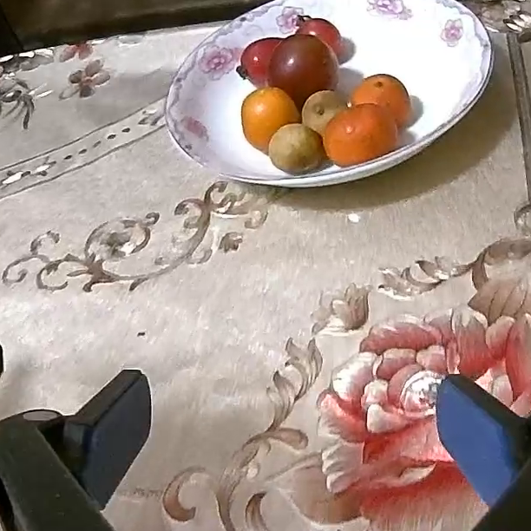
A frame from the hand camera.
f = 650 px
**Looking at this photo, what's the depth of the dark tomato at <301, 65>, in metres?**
0.336

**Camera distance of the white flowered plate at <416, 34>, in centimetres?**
37.3

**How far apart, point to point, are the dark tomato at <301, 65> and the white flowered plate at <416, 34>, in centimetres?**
8.5

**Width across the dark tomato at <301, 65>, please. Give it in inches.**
1.4

